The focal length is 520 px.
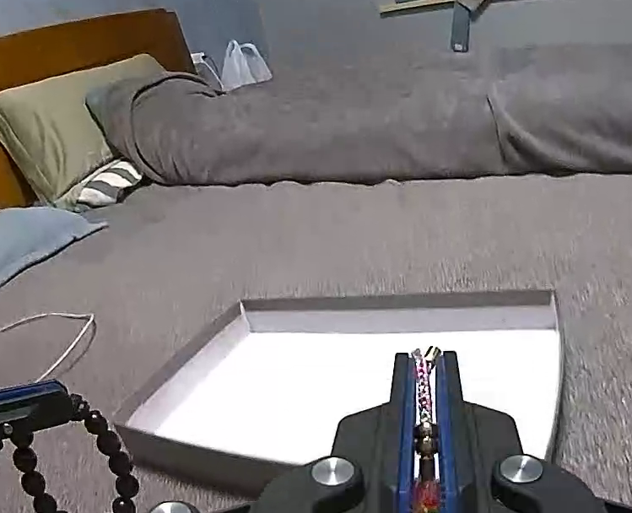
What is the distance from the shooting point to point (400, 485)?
79 mm

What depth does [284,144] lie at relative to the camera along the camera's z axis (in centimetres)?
103.5

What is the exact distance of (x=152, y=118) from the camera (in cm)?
131.6

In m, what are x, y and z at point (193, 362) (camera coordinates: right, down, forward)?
(-0.108, 0.090, 0.437)

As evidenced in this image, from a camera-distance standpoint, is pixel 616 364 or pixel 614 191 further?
pixel 614 191

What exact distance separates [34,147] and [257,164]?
0.72 metres

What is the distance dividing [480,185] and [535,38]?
1705mm

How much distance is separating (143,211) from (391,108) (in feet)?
1.87

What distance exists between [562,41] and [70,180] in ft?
6.58

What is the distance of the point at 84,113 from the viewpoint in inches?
53.42

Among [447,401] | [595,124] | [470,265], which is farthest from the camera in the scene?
[595,124]

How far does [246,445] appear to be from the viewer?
13.71 inches

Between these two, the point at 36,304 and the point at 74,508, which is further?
the point at 36,304

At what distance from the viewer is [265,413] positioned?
14.91 inches

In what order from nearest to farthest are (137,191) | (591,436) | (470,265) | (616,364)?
1. (591,436)
2. (616,364)
3. (470,265)
4. (137,191)

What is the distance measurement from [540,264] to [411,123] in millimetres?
470

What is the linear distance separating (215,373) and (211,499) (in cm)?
15.6

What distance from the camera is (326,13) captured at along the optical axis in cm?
239.9

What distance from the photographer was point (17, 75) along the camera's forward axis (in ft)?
4.48

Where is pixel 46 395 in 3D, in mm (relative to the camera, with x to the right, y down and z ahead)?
(-141, 70, 235)

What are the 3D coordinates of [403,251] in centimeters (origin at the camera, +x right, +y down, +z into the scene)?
(10.1, -0.6, 59.2)

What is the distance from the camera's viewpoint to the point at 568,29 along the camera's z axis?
1.93m

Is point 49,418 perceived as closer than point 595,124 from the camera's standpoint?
Yes
